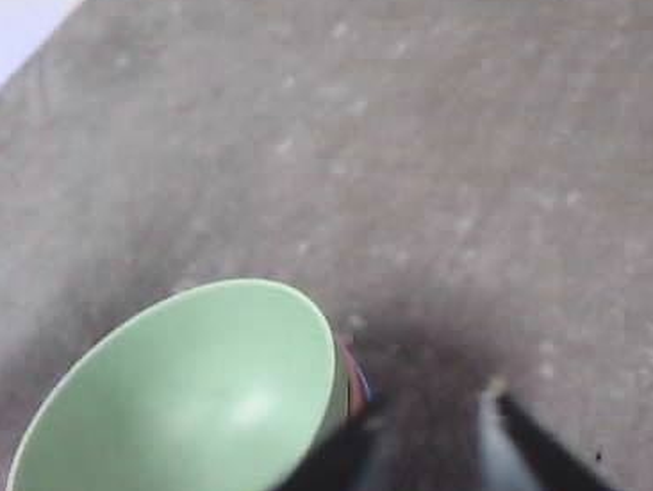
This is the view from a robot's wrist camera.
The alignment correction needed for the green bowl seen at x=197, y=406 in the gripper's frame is 12.2 centimeters to the left and 14.7 centimeters down.
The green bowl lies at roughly 41.0 centimeters from the camera.
